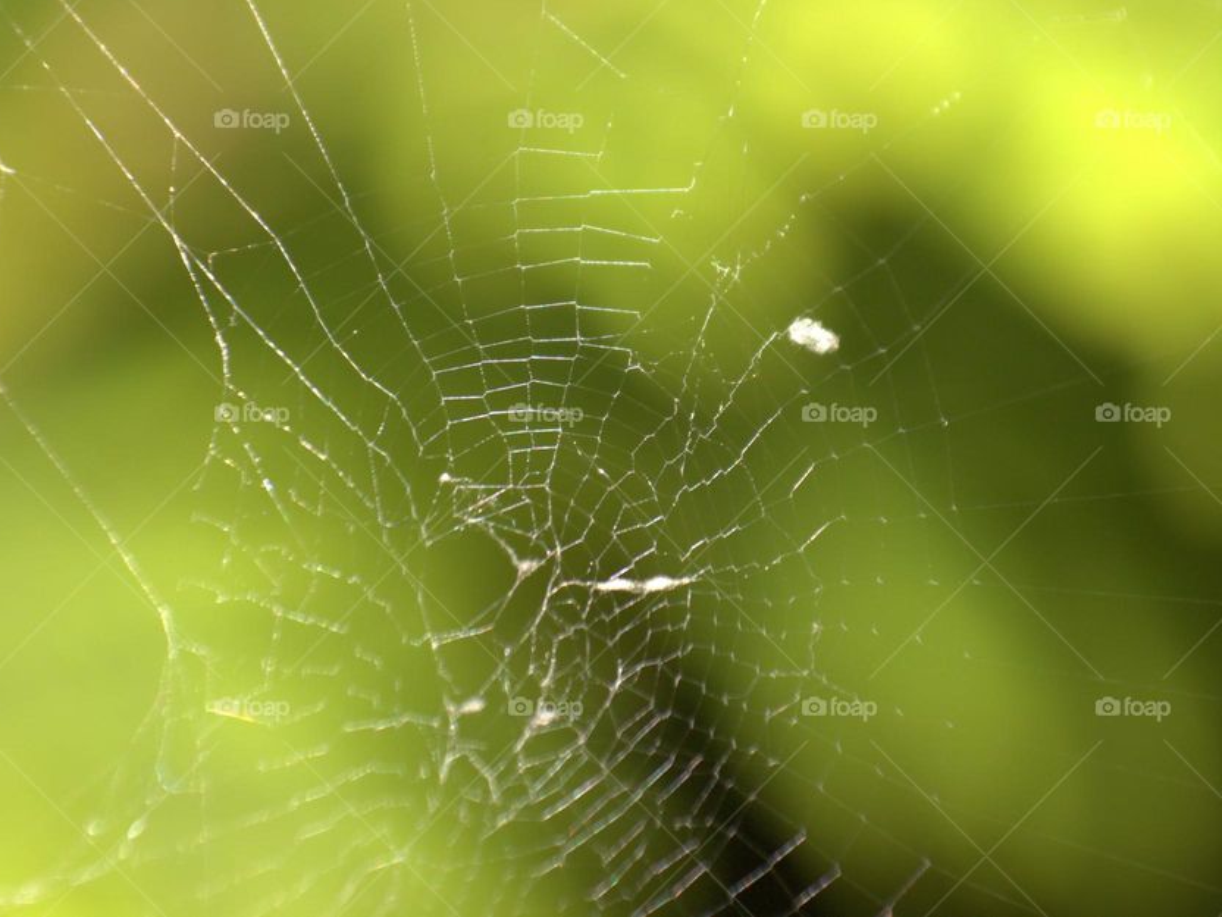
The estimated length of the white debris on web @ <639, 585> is 1.1cm.
